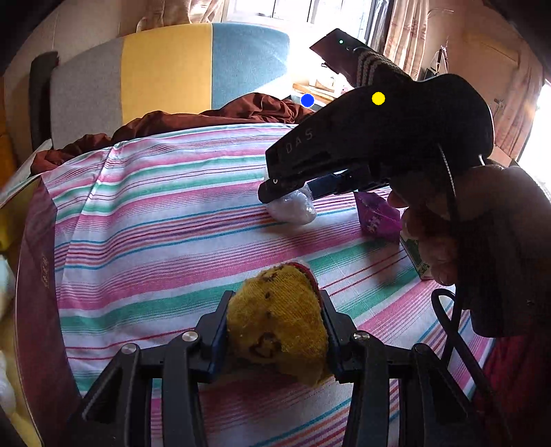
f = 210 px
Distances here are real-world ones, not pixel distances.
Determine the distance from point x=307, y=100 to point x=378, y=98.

87.2 centimeters

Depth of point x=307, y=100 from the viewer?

74.7 centimeters

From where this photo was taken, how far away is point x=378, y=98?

6.5 centimeters

